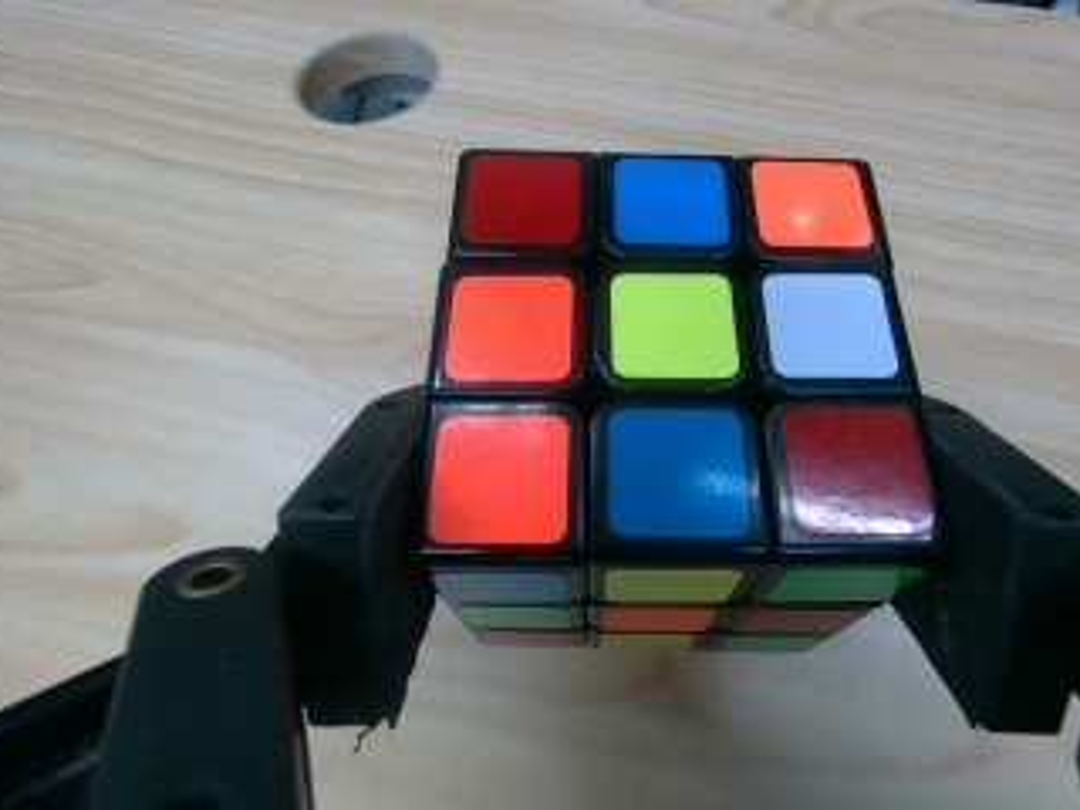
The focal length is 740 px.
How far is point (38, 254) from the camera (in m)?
0.219
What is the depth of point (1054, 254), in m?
0.201
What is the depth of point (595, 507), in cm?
7.2
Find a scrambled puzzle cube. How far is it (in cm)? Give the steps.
Pixel: (680, 494)
Edge pixels: (430, 397), (919, 408)
Apparent size = √((919 - 430)² + (408 - 397)²) = 489 px
Physical size ≈ 5.2 cm
Distance = focal length · physical size / apparent size = 740 · 5.2 / 489 = 7.9 cm
